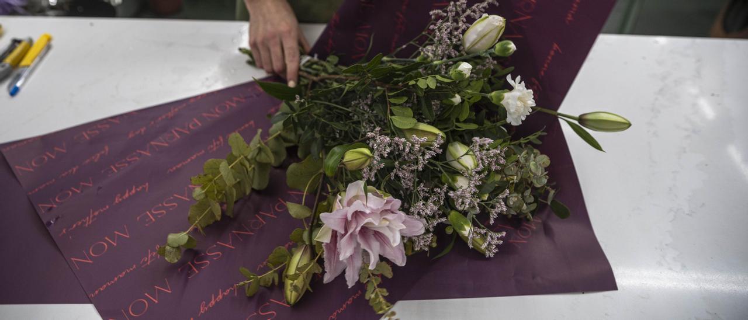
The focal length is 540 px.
Operator: Is the green lily bud @ x=291, y=269 small enough across to fit a 0.7 inches opening?
Robot: nope
Operator: Can you estimate how long the white carnation @ x=518, y=101 is? Tell me briefly.
Robot: 2.1 inches, roughly.
Operator: Determine whether the pen on counter @ x=29, y=63 or the green lily bud @ x=291, y=269 is closer to the camera. Tell me briefly.
Robot: Should be the green lily bud.
Operator: what's the real distance the green lily bud @ x=291, y=269 to the pen on counter @ x=29, y=63
Tell me briefly.
Robot: Somewhere around 26.9 inches.
